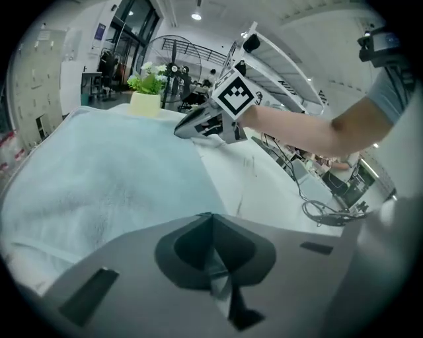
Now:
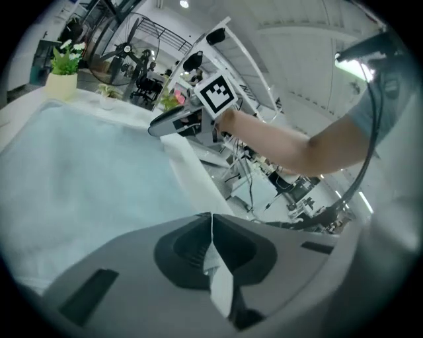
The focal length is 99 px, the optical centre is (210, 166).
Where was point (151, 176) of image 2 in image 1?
[267, 180]
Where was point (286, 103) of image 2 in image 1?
[329, 94]
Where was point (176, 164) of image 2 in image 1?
[271, 170]
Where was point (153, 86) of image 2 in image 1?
[197, 98]
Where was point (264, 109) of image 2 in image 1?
[310, 104]
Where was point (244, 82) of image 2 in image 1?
[285, 80]
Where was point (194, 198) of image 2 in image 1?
[292, 195]
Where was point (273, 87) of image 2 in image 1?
[312, 79]
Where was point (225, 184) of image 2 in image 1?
hidden
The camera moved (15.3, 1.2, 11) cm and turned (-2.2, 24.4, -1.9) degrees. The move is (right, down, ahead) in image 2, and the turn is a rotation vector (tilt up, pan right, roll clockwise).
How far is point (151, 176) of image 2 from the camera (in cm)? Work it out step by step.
Match in image 1: (267, 180)
Lens distortion: too large to triangulate
Estimated depth ≈ 17.9 cm
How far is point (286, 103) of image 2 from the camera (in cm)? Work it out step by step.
Match in image 1: (329, 94)
Lens distortion: too large to triangulate
Estimated depth ≈ 237.3 cm
